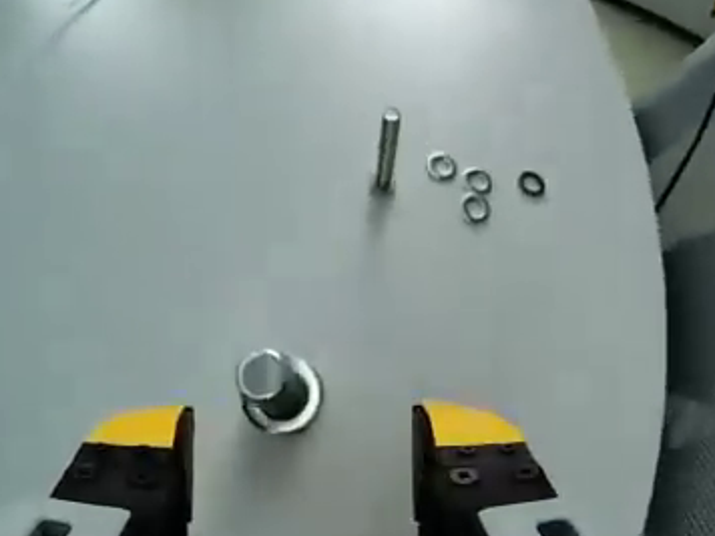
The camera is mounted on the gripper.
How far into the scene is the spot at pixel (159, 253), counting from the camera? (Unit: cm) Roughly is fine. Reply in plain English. The photo places the spot at pixel (159, 253) at a depth of 22 cm.
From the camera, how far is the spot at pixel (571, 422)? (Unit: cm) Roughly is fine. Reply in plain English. The spot at pixel (571, 422) has a depth from the camera of 20 cm.
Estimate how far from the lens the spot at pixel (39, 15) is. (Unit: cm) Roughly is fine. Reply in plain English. In this image, the depth of the spot at pixel (39, 15) is roughly 35 cm.
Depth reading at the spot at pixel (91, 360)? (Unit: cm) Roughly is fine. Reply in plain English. The estimated depth of the spot at pixel (91, 360) from the camera is 20 cm.
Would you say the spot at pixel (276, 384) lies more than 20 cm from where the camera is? No.
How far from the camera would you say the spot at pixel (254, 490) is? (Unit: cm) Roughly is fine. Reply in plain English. As far as I can tell, the spot at pixel (254, 490) is 18 cm from the camera.
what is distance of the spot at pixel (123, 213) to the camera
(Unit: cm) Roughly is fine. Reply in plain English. The z-distance from the camera to the spot at pixel (123, 213) is 23 cm.
